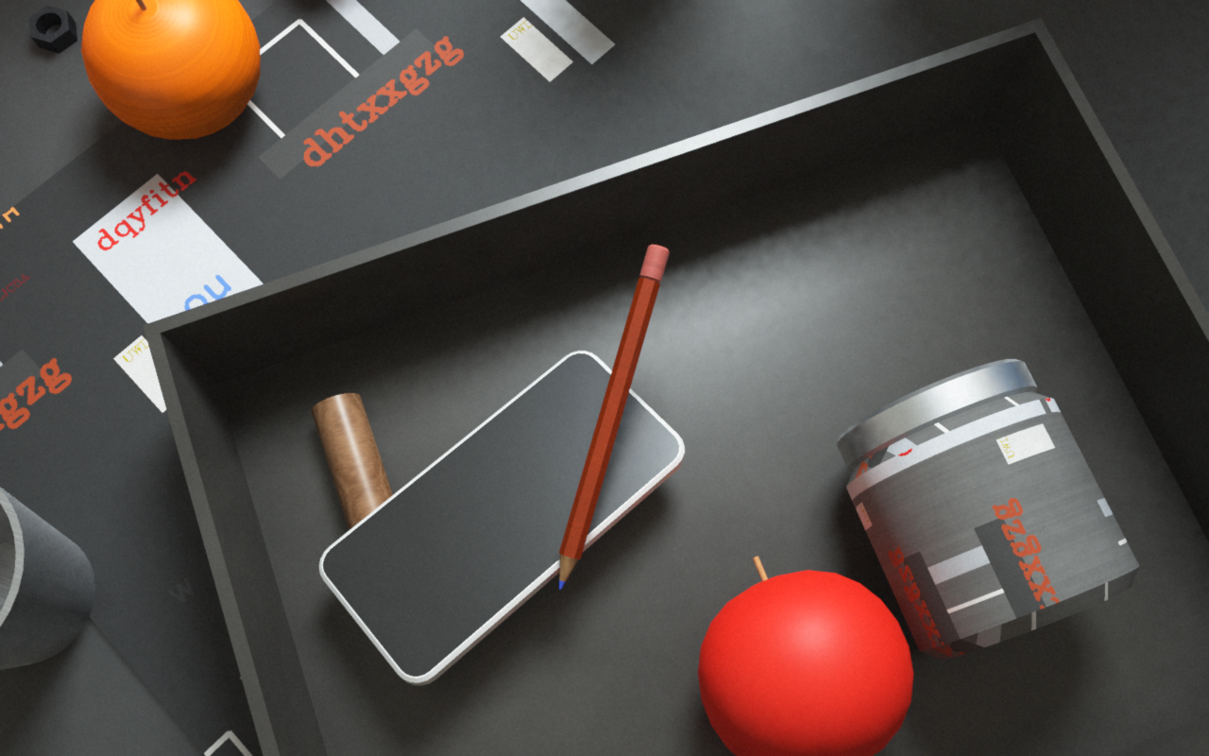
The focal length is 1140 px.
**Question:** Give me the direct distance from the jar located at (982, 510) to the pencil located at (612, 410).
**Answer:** 14.6 cm.

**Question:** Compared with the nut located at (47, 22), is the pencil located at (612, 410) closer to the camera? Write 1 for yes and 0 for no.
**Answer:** 1

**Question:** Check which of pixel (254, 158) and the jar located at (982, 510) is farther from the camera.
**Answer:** Pixel (254, 158).

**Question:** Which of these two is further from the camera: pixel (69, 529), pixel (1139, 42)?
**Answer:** Pixel (1139, 42).

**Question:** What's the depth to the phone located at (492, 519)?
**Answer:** 47.1 cm.

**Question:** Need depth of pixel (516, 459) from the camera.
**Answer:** 48.3 cm.

